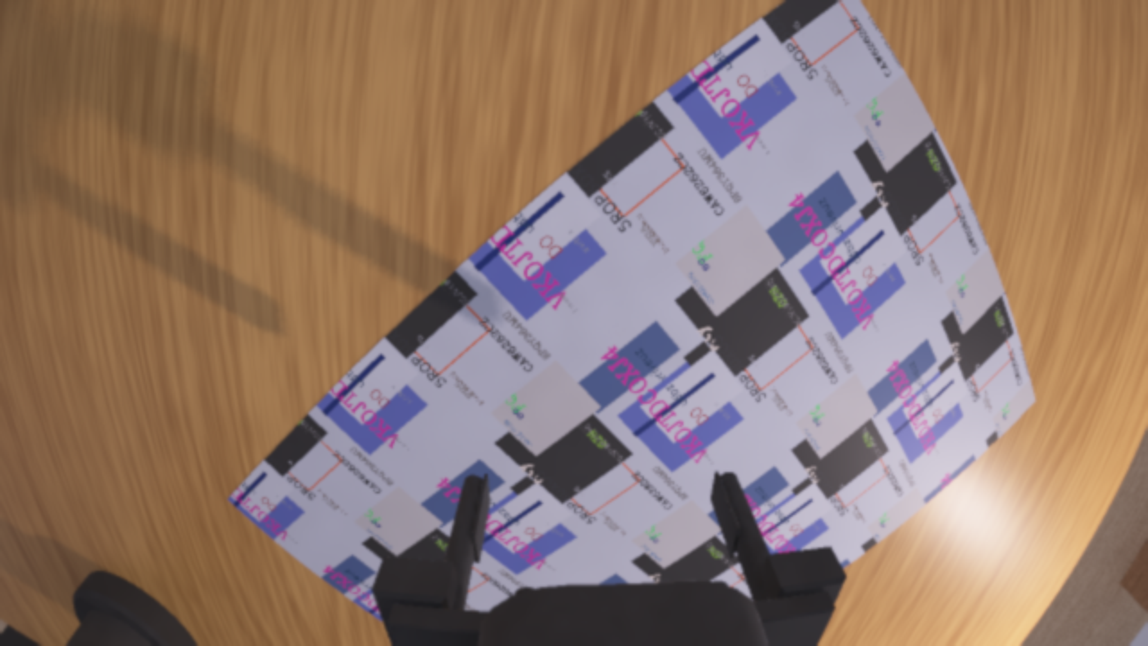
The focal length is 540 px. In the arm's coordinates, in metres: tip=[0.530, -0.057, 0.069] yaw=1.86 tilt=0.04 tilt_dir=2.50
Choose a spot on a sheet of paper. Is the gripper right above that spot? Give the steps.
Sheet of paper: at (680, 343)
Where the gripper would land: (593, 430)
Error right in the image ≈ 0.027 m
Error up in the image ≈ 0.031 m
Image right, in the arm's axes = (cos(yaw), sin(yaw)) = (cos(1.86), sin(1.86)) = (-0.285, 0.958)
Image up, in the arm's axes = (-sin(yaw), cos(yaw)) = (-0.958, -0.285)
Move = error right × image right + error up × image up = 0.027 × (-0.285, 0.958) + 0.031 × (-0.958, -0.285) = (-0.037, 0.017) m
New position = tip + move = (0.530, -0.057) + (-0.037, 0.017) = (0.493, -0.040) m
Length of the move = √((-0.037)² + 0.017²) = 0.041 m
Lined up (within 0.02 m)? 0.041 ≥ 0.02, so no
